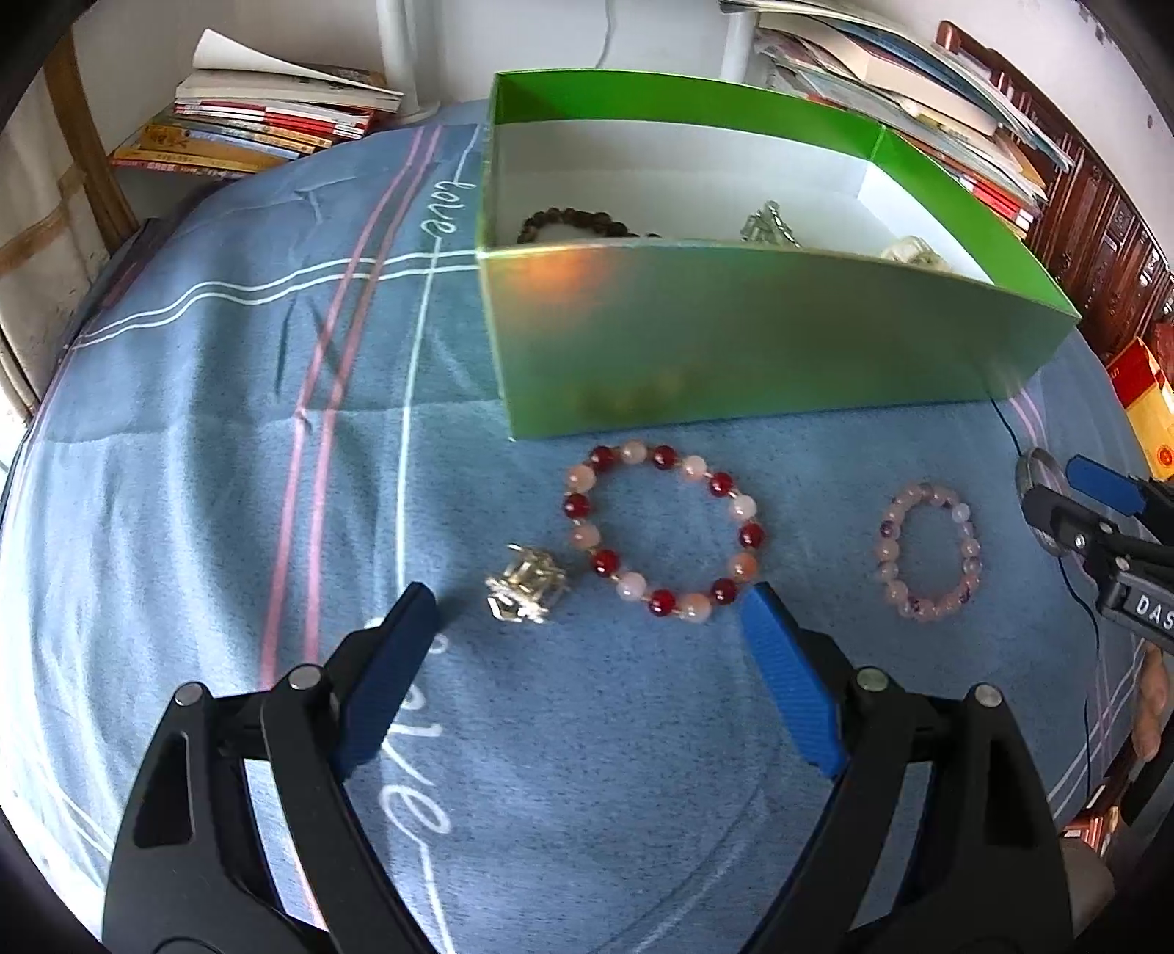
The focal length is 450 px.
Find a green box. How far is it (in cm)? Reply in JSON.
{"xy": [706, 326], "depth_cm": 10.7}
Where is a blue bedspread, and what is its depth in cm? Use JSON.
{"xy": [275, 439], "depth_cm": 14.4}
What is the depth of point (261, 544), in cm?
12.3
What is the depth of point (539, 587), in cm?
11.8
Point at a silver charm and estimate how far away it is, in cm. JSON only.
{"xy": [532, 584], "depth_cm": 11.8}
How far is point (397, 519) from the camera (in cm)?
13.1
